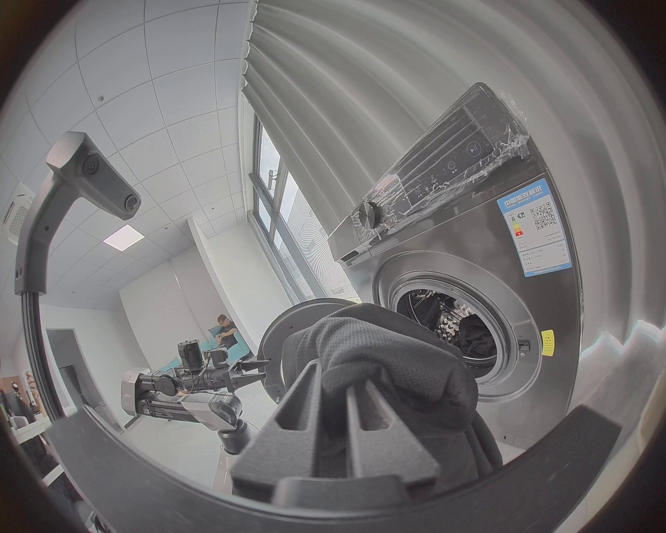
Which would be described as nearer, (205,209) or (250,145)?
(250,145)

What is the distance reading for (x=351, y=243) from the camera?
19.23 inches

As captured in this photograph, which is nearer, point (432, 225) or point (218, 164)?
point (432, 225)

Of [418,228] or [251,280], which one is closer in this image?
[418,228]

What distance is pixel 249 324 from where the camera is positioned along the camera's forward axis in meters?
3.416

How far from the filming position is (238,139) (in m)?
1.975

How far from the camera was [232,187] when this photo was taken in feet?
9.308

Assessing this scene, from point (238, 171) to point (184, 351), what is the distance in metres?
3.112

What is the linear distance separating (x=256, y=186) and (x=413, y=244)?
124.34 inches

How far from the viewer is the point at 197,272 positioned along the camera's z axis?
11.403 ft

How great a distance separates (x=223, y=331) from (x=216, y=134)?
3573mm

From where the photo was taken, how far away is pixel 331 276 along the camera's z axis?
2.463 metres

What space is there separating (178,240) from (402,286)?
4350mm

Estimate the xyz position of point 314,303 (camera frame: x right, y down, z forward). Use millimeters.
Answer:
(-56, 111, 531)

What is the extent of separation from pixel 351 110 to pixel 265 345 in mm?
1061

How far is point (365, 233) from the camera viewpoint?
41.4 cm

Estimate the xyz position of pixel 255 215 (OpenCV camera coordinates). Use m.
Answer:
(-1.798, -1.177, 3.884)

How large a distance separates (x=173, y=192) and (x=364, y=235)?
311.1cm

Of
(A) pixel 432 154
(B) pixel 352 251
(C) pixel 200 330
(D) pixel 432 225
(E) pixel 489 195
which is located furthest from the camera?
(C) pixel 200 330

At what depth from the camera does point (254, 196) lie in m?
3.412

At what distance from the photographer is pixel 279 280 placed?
3953mm

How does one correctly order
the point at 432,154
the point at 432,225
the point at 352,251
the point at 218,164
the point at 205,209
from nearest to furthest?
the point at 432,154 < the point at 432,225 < the point at 352,251 < the point at 218,164 < the point at 205,209

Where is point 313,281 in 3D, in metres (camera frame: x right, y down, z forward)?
(-0.316, 0.253, 2.891)
